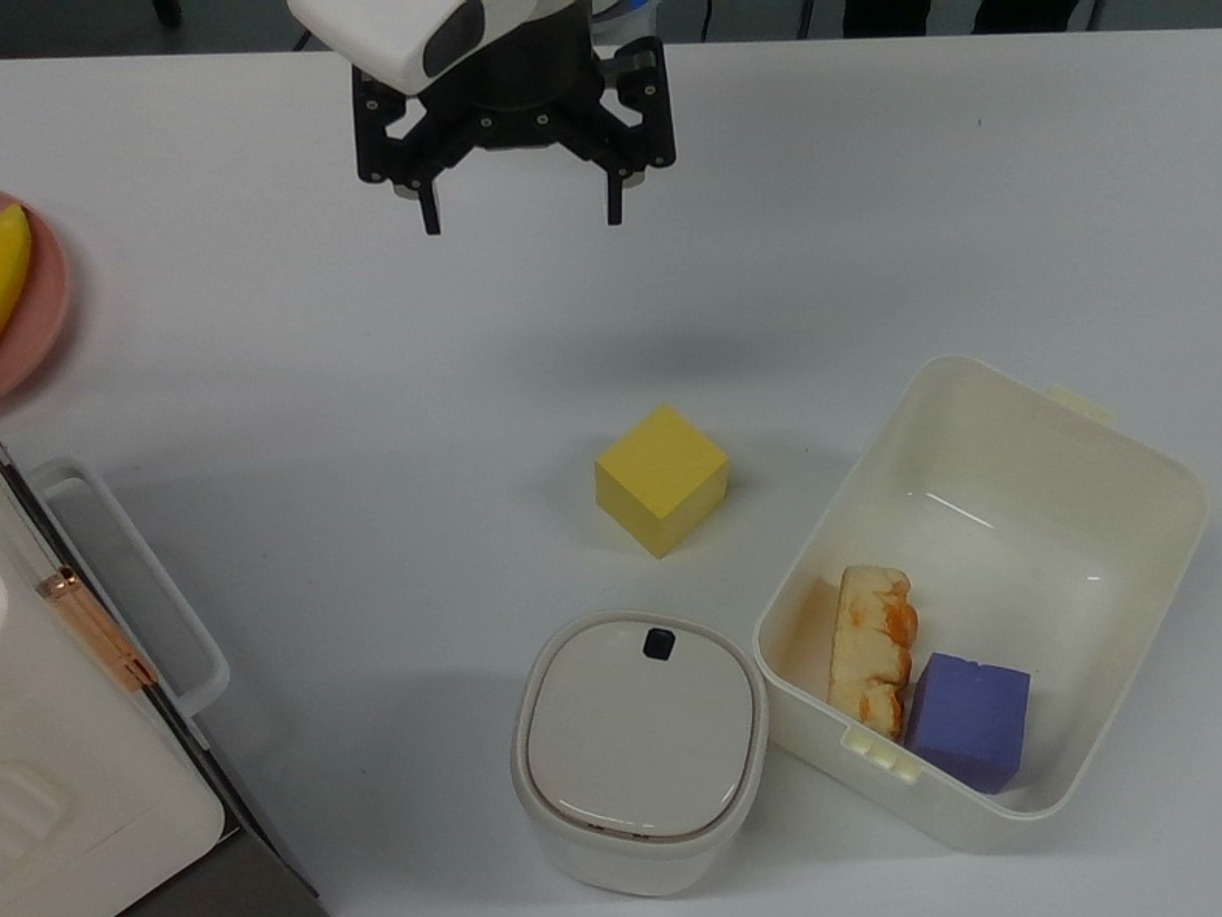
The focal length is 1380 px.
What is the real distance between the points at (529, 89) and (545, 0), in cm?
5.2
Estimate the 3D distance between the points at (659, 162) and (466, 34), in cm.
16.2
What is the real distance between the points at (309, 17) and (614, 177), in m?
0.197
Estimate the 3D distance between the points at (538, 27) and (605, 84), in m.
0.077
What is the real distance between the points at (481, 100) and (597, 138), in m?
0.078
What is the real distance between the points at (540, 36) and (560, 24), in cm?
1.0
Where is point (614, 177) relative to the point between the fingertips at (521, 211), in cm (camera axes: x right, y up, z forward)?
4.9, 0.8, -3.3
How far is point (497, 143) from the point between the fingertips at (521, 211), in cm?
6.7
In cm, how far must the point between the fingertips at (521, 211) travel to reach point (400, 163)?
7.5
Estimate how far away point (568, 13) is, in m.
0.555
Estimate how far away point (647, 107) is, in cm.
62.9
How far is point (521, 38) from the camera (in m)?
0.551
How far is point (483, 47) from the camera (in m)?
0.554
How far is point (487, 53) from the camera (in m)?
0.558
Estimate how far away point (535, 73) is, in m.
0.570
